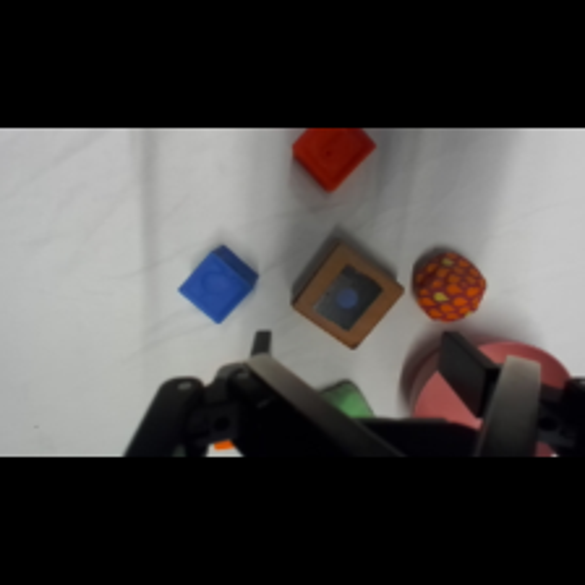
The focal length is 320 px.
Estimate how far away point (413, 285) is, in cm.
35.7
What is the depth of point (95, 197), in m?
0.35
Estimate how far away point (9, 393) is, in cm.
41.7
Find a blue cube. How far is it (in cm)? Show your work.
Location: (223, 280)
Edge pixels: (199, 266), (238, 300)
Apparent size = sqrt((238 - 199)^2 + (300 - 266)^2) = 52 px
Real size ≈ 5.3 cm
Distance from the camera = focal length * real size / apparent size = 320 * 5.3 / 52 = 32.6 cm
